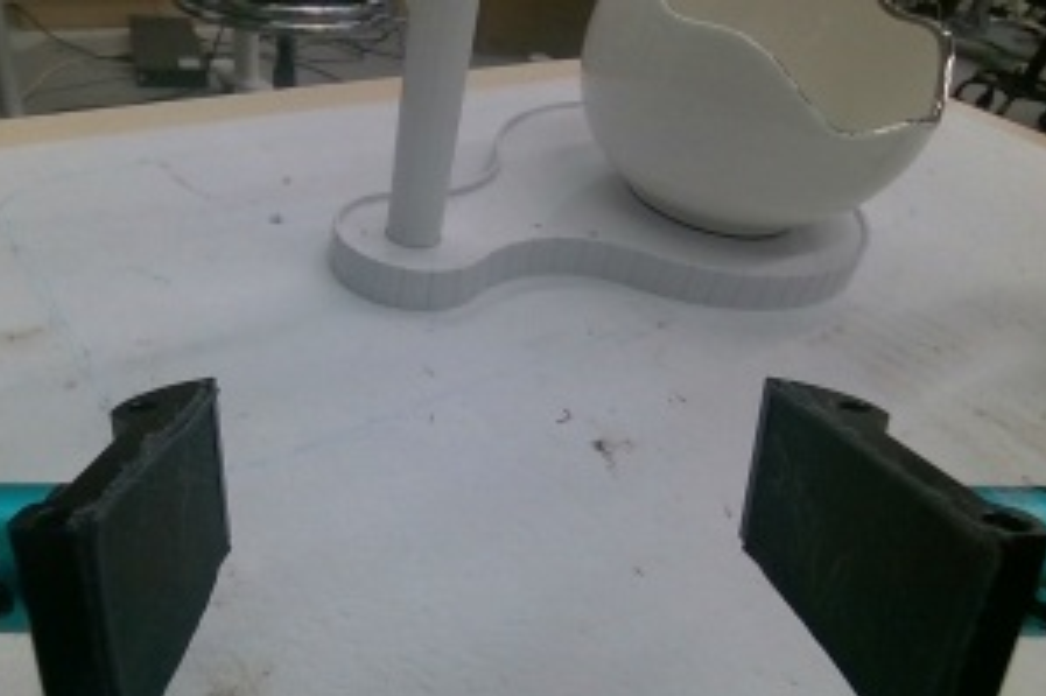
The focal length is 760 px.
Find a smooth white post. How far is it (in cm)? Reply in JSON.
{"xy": [432, 155], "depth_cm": 25.2}
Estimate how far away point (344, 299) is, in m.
0.265
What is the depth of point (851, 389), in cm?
26.5
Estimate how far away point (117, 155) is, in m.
0.319
